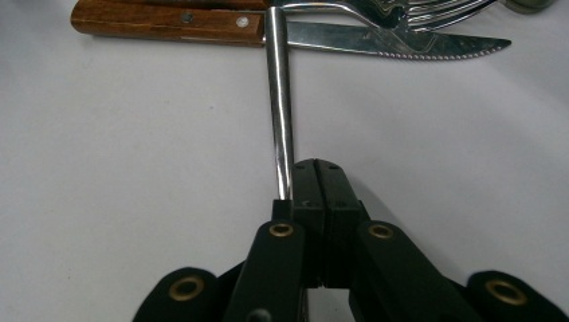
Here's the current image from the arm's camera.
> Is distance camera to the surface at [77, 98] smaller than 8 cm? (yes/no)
No
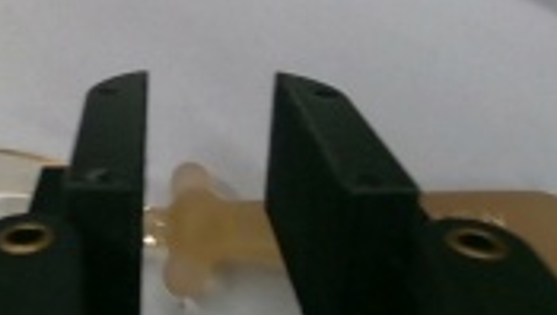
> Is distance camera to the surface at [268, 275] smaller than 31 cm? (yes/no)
Yes
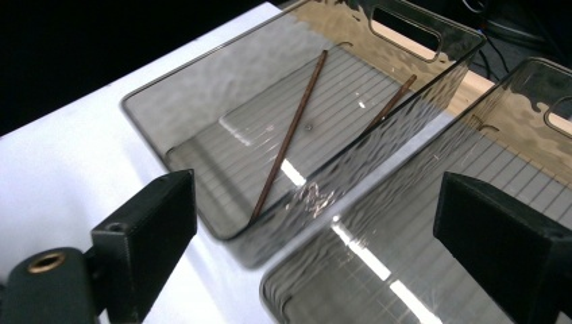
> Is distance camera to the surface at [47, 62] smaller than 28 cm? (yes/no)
No
